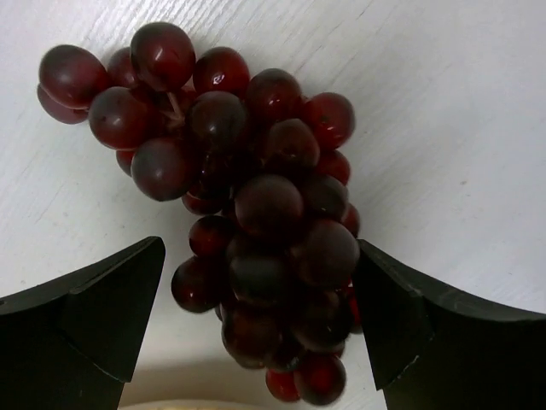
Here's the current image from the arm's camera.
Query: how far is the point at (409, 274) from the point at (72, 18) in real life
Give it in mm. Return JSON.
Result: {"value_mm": 153}
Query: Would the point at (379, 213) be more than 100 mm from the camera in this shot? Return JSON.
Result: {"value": true}
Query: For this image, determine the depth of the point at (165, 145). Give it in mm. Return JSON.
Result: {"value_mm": 106}
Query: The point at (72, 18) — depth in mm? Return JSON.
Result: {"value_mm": 128}
